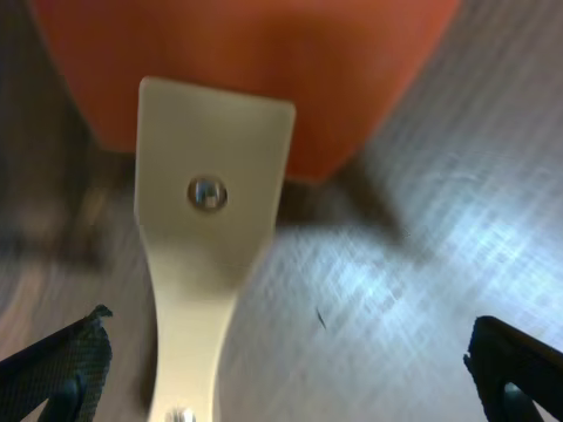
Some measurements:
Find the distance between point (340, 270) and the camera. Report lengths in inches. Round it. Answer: 5in
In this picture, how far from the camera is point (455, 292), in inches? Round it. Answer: 5in
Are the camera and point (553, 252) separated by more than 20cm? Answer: nope
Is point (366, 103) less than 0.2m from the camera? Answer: yep
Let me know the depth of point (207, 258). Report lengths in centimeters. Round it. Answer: 10cm
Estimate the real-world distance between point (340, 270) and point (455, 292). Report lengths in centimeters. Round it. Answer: 4cm
